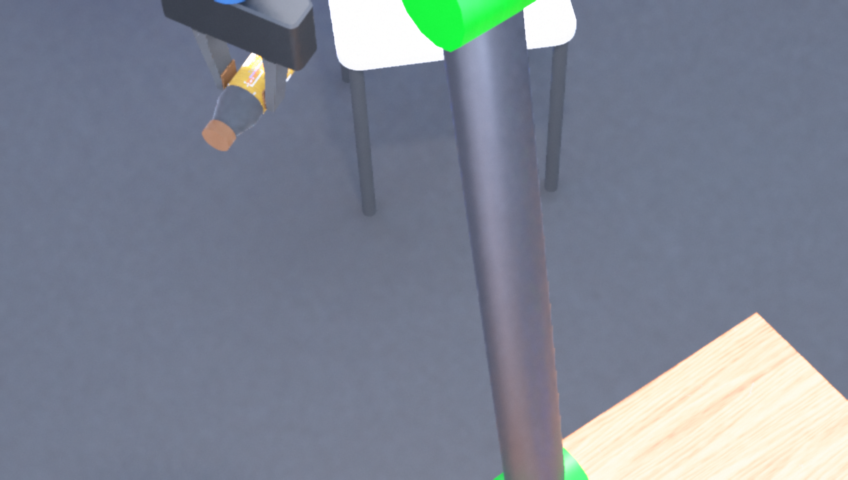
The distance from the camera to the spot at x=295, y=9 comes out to 1.3 m.
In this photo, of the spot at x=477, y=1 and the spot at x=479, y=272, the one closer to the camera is the spot at x=477, y=1.
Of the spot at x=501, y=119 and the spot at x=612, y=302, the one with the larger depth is the spot at x=612, y=302.
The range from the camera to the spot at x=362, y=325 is 2.8 m.
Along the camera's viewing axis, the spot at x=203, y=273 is 2.8 m out.
